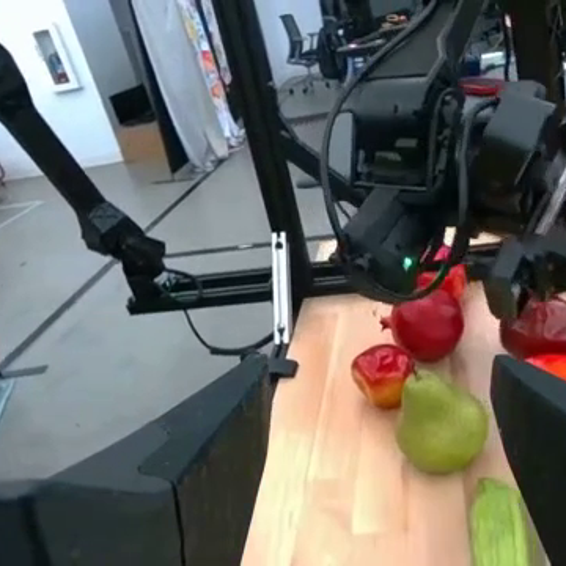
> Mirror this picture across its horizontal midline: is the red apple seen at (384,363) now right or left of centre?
right
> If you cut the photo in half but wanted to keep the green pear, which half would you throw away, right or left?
left
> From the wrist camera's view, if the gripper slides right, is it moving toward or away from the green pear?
toward
